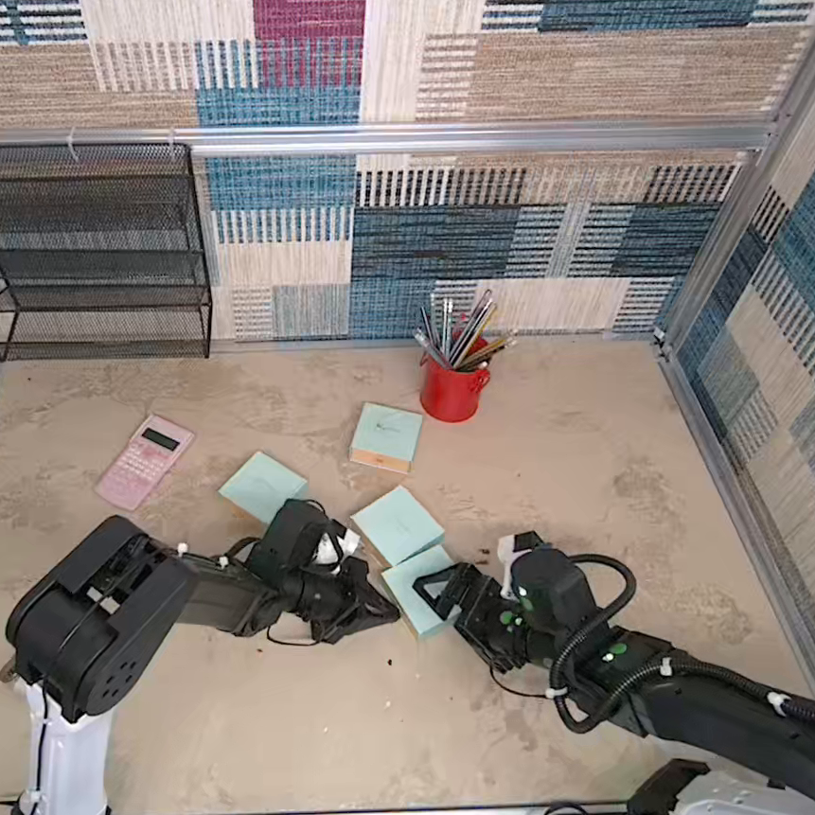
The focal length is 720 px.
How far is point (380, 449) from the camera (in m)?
1.057
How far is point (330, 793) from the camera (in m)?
0.795
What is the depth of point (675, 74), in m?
0.918
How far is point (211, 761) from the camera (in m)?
0.818
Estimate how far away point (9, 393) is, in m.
1.179
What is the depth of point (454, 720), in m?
0.846
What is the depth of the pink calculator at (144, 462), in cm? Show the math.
Real size ~ 15.8 cm
Endpoints: (112, 503), (175, 420)
Apparent size = sqrt((175 - 112)**2 + (503 - 420)**2) = 104 px
Distance = focal length * real size / apparent size = 720 * 15.8 / 104 = 109.4 cm
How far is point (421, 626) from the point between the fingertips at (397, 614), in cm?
4.1
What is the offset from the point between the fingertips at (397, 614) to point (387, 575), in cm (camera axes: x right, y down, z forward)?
-1.1, -4.8, 1.2
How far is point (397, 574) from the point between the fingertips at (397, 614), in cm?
5.1
